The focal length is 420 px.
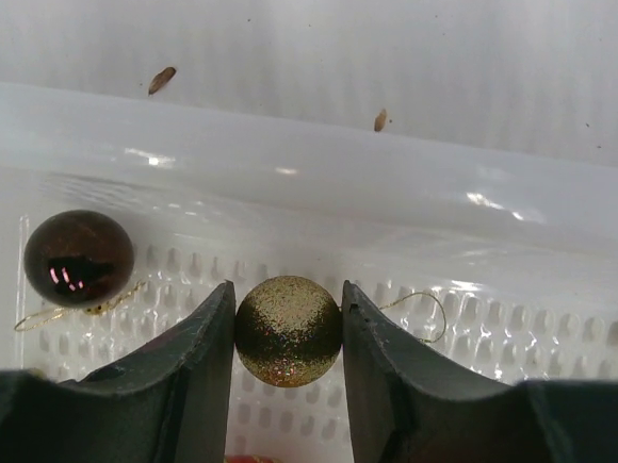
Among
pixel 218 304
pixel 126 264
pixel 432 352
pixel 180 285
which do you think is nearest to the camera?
pixel 432 352

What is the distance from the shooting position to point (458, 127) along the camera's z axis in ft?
0.536

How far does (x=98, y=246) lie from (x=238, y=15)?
103mm

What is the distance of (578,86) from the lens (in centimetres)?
15.8

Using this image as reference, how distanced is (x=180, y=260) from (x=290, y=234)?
1.90 inches

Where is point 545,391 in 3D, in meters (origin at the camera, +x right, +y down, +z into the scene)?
(0.019, 0.013, 0.034)

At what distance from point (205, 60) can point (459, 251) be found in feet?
0.417

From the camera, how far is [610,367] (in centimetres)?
16.8

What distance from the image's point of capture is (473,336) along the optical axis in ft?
0.560

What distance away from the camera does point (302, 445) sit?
18.3cm

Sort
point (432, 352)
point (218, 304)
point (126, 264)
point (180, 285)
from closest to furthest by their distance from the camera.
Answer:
point (432, 352) < point (218, 304) < point (126, 264) < point (180, 285)

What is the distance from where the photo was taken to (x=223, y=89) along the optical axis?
0.168 m

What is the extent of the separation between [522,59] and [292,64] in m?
0.088

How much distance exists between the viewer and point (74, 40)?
0.169 metres

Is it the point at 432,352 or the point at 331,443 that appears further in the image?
the point at 331,443

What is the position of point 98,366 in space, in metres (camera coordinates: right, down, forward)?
(-0.095, 0.061, 0.185)

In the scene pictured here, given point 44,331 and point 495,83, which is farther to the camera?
point 44,331

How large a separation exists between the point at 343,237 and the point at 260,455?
10.6cm

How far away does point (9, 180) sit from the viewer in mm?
178

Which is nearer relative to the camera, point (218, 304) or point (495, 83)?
point (218, 304)

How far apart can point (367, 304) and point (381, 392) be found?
0.150ft

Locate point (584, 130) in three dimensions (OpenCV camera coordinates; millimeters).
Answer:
(105, -39, 160)

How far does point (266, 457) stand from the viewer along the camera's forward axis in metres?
0.186
